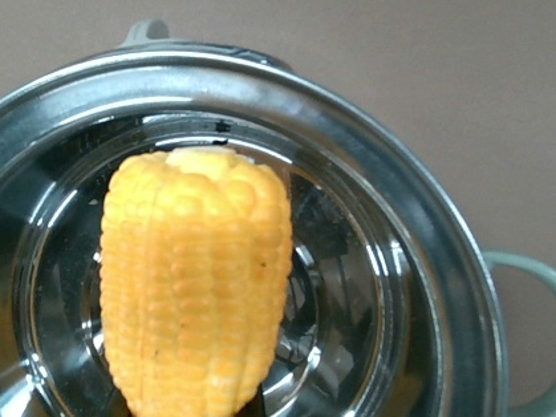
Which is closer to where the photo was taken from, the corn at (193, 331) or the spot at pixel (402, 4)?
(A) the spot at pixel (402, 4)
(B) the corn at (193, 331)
B

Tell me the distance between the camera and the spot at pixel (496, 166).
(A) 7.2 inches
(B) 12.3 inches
B

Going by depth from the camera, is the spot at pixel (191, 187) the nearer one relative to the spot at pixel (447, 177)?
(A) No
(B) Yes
B

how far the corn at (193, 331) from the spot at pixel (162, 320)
0.3 inches.

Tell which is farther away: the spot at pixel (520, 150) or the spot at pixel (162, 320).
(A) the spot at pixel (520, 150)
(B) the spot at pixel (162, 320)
A

